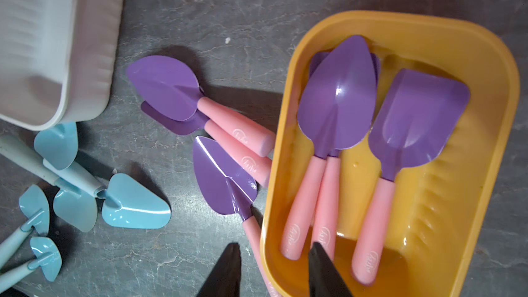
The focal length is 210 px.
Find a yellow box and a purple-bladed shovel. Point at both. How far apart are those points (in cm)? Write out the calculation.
Yellow box: pixel (444, 190), depth ≈ 19.2 cm
Purple-bladed shovel: pixel (336, 106), depth ≈ 20.8 cm
Offset across the image ≈ 12.0 cm
Depth offset = 20.8 - 19.2 = 1.6 cm
Straight-line distance = sqrt(offset across the image^2 + depth offset^2) = sqrt(12.0^2 + 1.6^2) = 12.1 cm
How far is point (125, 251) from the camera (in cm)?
31.6
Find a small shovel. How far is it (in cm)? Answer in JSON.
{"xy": [45, 250], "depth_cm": 33.7}
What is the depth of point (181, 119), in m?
0.27
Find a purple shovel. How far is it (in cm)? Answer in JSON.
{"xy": [227, 185], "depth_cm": 27.1}
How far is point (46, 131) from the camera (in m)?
0.31
